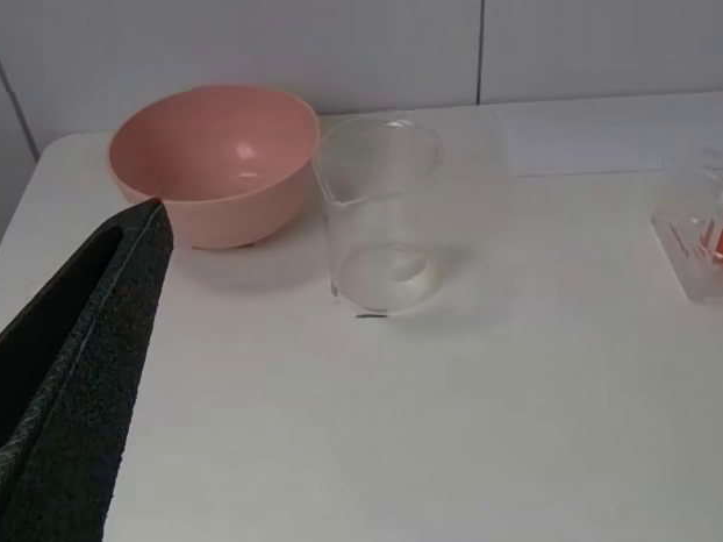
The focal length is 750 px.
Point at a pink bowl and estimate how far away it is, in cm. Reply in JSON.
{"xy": [215, 158], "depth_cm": 58.3}
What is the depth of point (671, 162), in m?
0.587
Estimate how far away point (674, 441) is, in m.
0.417
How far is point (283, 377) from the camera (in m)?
0.457
